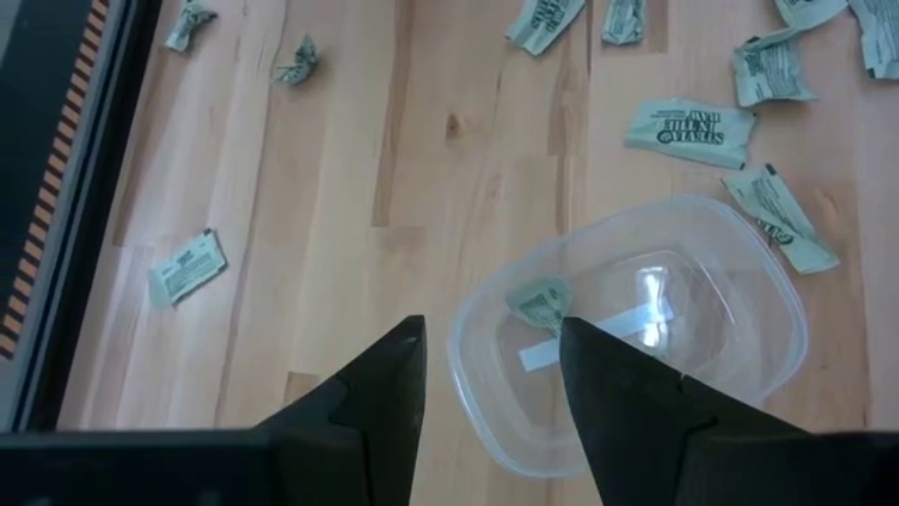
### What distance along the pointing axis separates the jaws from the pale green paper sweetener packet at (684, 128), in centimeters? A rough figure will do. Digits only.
16

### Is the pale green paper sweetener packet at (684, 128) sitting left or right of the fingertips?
right

